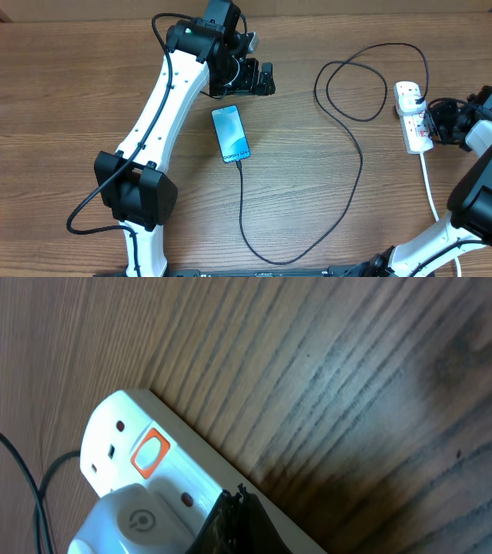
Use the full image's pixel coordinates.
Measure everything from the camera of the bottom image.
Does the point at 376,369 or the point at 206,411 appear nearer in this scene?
the point at 376,369

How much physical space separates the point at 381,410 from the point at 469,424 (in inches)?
0.95

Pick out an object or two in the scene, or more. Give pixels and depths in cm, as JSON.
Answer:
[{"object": "white plug adapter", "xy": [127, 522], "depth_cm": 8.9}, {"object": "orange-red rocker switch", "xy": [150, 451], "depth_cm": 12.2}]

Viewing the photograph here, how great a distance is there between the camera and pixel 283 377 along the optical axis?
4.15 inches

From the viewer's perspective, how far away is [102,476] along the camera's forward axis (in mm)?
143

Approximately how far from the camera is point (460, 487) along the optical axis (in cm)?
7.8

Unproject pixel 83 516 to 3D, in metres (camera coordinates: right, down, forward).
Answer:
(-0.140, 0.089, 0.218)

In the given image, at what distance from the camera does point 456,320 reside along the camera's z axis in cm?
7.5

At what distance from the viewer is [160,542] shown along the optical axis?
0.09 m

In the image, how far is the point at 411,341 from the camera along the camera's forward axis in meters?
0.08

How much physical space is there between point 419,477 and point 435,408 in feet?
0.08

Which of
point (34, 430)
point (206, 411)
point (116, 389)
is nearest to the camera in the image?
point (206, 411)

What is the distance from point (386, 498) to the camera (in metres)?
0.09

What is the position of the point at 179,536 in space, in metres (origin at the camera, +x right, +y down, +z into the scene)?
(-0.025, 0.047, 0.096)

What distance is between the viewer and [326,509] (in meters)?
0.10

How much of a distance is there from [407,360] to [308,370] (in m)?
0.03

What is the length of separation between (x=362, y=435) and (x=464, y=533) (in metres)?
0.04
